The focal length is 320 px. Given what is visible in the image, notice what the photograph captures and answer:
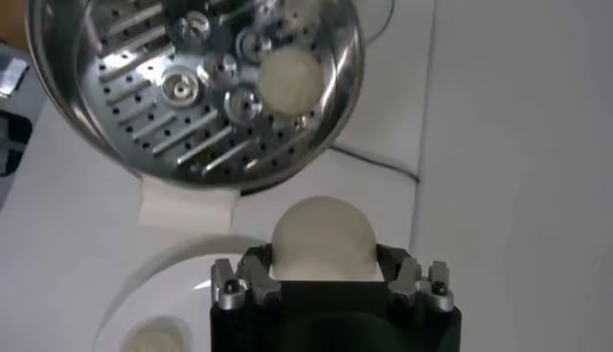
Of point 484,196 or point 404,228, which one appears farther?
point 484,196

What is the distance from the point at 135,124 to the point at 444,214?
0.50 meters

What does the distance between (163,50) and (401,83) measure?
416 millimetres

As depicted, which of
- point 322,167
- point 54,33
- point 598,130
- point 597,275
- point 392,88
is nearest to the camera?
point 54,33

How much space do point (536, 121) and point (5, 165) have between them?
1273 mm

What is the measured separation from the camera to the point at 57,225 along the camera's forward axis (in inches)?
16.42

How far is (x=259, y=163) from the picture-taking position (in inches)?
13.89

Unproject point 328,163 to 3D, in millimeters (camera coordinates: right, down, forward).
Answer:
(30, -28, 529)

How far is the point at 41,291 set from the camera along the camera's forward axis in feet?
1.31

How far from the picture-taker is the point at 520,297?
1.901ft

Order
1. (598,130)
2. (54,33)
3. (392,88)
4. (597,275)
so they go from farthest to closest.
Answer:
(598,130), (597,275), (392,88), (54,33)

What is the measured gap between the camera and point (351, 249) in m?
0.23

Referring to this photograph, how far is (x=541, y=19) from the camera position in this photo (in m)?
0.70

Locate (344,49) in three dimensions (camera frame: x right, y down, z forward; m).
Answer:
(0.038, -0.144, 0.349)

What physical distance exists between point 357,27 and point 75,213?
43.0 cm

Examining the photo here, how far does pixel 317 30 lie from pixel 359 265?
0.28 m

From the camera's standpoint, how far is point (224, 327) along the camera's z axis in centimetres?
14.2

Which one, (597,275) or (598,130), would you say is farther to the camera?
(598,130)

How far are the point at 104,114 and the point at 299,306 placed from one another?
28.4 cm

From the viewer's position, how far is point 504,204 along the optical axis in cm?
60.4

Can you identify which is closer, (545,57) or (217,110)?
(217,110)

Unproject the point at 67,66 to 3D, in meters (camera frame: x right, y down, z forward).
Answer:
(-0.223, -0.104, 0.290)

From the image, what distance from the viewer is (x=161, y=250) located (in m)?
0.44
